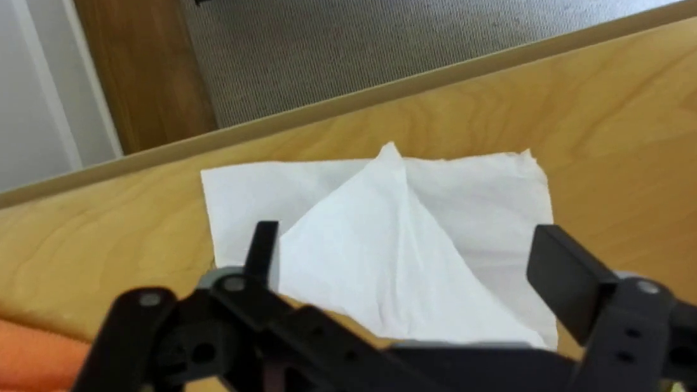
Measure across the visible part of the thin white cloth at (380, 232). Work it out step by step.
True size ≈ 12.2 cm
Edge pixels: (375, 334), (385, 146)
Apparent size = √((385 − 375)² + (334 − 146)²) = 188 px
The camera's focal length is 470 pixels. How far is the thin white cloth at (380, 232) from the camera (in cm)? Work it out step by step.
Depth = focal length × true size ÷ apparent size = 470 × 12.2 ÷ 188 = 30.5 cm
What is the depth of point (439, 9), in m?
0.98
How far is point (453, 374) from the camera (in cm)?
8.8
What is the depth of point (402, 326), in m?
0.30
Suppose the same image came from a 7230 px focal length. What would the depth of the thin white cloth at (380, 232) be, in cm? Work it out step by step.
Depth = focal length × true size ÷ apparent size = 7230 × 12.2 ÷ 188 = 469.2 cm
